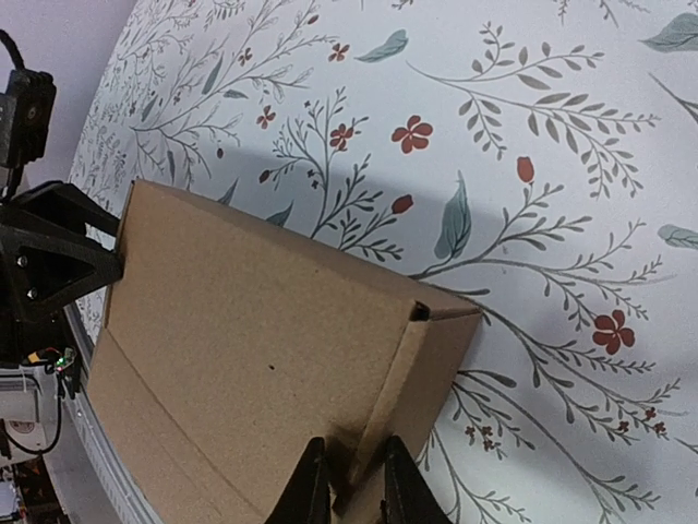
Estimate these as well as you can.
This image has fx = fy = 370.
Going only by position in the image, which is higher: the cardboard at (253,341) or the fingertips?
the cardboard at (253,341)
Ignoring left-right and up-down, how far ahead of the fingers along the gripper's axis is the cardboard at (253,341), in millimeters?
29
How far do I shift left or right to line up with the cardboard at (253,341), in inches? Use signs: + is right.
-1.2
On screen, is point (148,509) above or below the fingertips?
below
